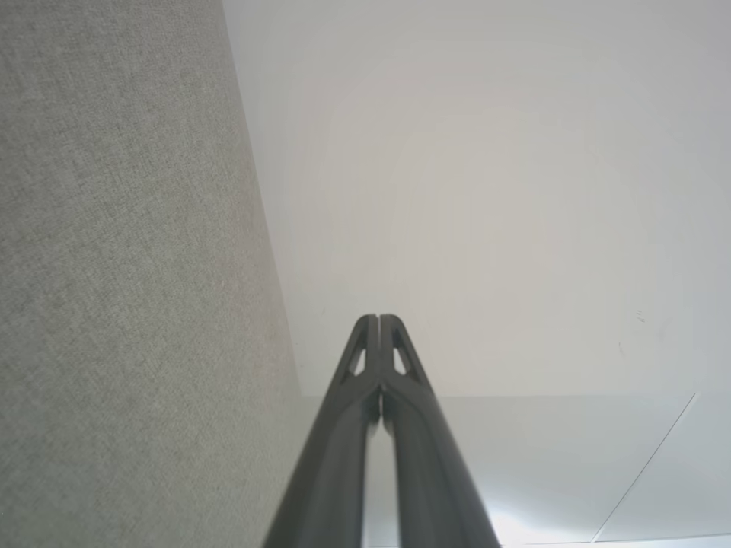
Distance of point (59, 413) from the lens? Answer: 0.160 meters.
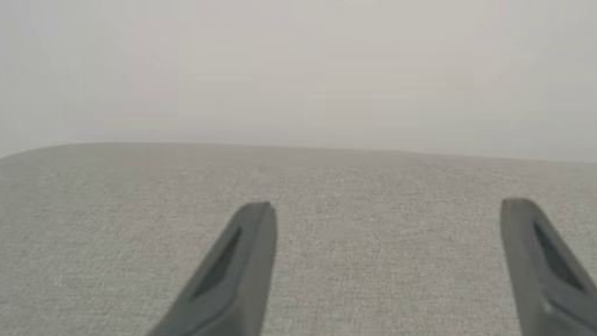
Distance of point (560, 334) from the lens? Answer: 0.073 meters.
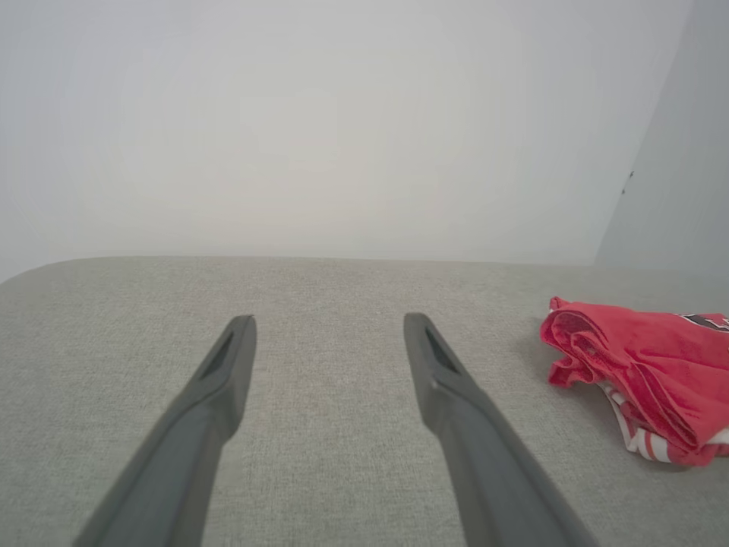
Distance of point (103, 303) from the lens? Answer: 0.369 meters.
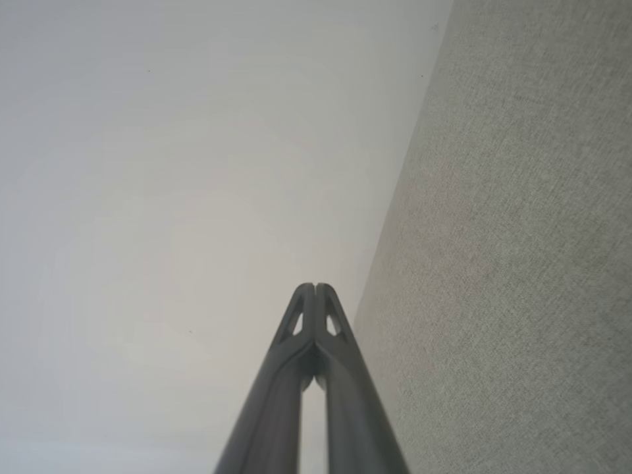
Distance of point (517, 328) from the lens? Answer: 0.178 meters.
